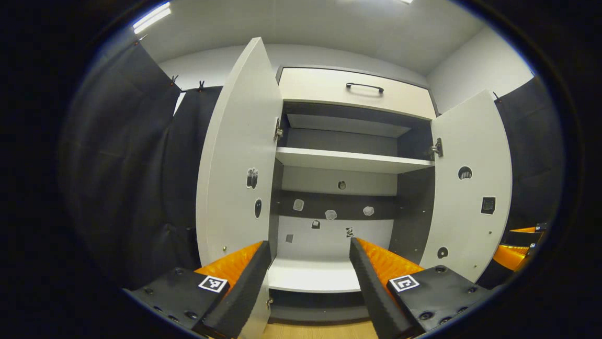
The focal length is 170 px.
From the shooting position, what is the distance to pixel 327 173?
31.6 cm

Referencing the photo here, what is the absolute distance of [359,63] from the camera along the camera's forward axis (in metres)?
1.04

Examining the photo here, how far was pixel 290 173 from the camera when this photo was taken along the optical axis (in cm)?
32.1

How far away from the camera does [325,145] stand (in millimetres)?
348
